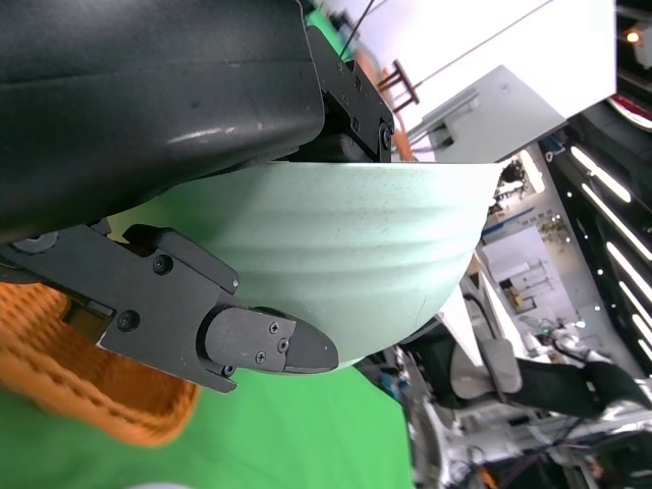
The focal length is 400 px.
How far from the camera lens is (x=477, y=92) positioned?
1.335 meters

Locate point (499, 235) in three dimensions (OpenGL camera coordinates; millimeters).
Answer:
(2441, 135, -5831)

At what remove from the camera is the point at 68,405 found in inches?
7.96

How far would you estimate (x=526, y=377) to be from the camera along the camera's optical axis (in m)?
1.796

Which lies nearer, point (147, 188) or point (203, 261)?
point (147, 188)

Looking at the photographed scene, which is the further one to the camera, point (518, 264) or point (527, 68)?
point (518, 264)

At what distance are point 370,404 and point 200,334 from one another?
0.578 metres

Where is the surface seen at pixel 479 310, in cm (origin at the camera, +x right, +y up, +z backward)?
(77.6, -34.6, -211.3)

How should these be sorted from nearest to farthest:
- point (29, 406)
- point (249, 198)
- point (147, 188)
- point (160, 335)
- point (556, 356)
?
point (147, 188)
point (160, 335)
point (249, 198)
point (29, 406)
point (556, 356)

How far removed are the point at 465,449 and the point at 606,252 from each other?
4446 mm

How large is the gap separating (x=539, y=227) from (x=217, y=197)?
633.1cm

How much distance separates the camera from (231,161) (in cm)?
8.9

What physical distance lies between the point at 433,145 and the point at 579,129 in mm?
5063

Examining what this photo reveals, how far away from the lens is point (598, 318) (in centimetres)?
558.6

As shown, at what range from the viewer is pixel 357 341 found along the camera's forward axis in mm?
162

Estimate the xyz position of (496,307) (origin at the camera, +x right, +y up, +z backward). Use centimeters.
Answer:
(101.2, -38.4, -246.1)

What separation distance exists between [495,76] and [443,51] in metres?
0.512

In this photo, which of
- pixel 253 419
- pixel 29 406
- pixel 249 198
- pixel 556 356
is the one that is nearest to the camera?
pixel 249 198

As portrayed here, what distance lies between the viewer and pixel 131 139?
0.232 feet

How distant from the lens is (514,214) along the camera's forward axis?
5.736 metres

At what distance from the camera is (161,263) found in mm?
101

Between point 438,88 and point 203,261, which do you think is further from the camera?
point 438,88
